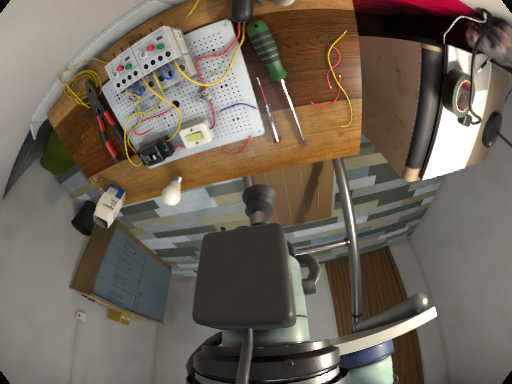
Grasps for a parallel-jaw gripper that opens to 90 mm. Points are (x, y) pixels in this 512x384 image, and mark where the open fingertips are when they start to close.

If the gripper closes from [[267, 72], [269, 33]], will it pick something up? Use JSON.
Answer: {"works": false, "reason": "too_narrow"}

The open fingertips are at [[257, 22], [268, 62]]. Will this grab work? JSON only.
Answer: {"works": false, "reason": "too_narrow"}

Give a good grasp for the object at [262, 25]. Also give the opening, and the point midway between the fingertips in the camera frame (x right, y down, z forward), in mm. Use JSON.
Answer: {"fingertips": [[252, 55], [281, 44]], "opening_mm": 55, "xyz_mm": [19, -242, 257]}

